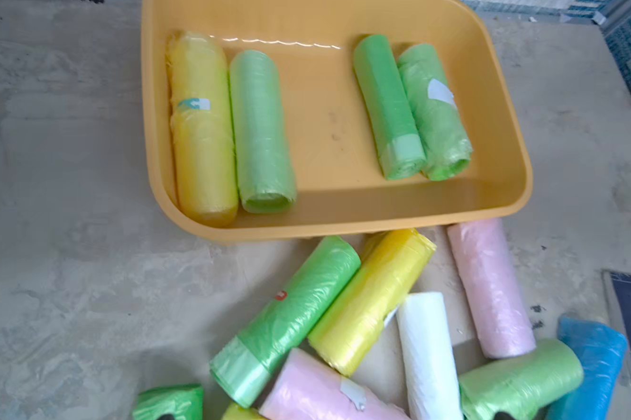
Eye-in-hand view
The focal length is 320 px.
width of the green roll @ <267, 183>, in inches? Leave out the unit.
1.7
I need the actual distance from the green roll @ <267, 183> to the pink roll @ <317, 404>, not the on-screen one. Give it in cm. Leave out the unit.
16.3
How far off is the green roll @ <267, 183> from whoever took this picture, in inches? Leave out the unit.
10.2
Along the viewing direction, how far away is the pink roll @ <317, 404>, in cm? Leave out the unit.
22.9
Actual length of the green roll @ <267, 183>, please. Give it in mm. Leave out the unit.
139
